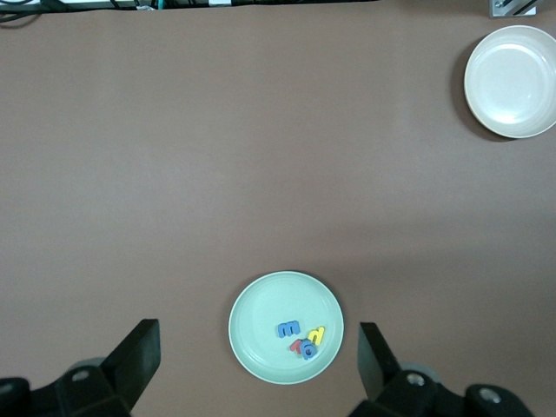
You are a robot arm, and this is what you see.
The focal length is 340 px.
### What's the actual width across the green plate @ column 287, row 295? I need it in centimeters.
20.3

### what is distance of the green plate @ column 287, row 295 to the camera
I need it in centimeters.
60.4

### How much distance separates the camera from the cream-white plate @ column 510, row 71? I need it in centimeters.
61.3

### If you measured straight from the cream-white plate @ column 510, row 71 to the green plate @ column 287, row 295 with a ruler, what would you get? I need it in centimeters.
57.9

